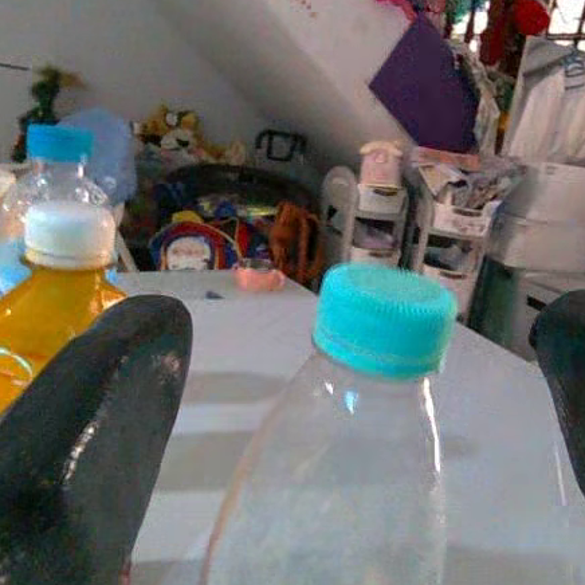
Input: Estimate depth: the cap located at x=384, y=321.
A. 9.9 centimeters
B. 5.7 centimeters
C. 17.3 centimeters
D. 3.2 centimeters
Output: A
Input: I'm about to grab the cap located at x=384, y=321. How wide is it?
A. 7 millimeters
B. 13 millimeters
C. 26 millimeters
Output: C
